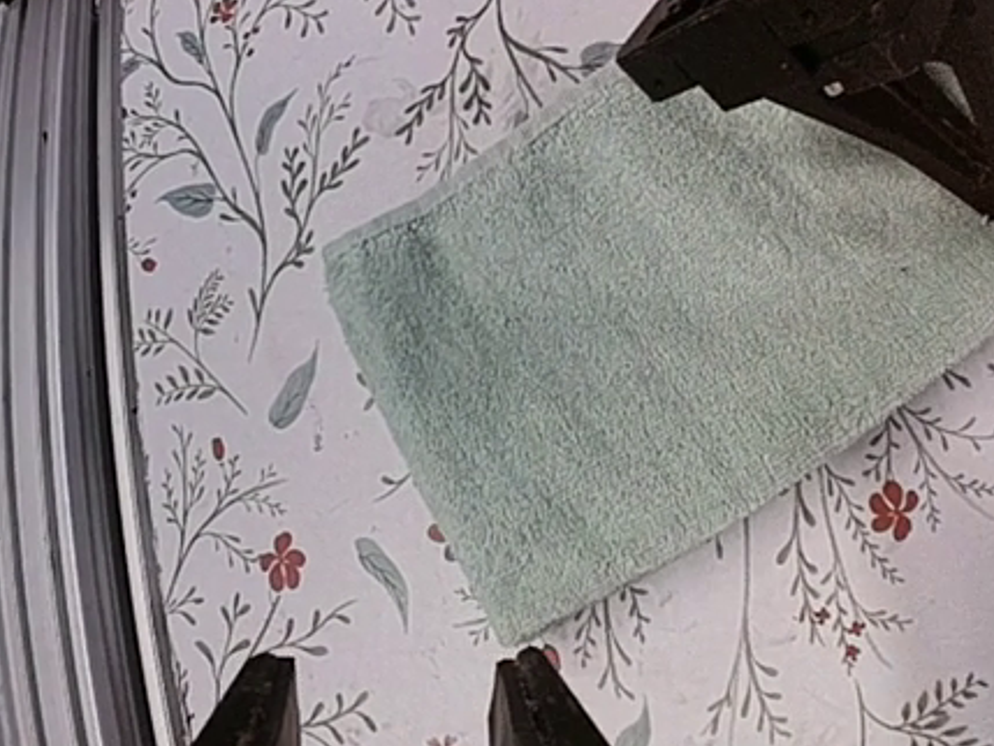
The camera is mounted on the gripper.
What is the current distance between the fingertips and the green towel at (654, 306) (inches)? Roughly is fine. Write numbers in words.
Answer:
Five inches
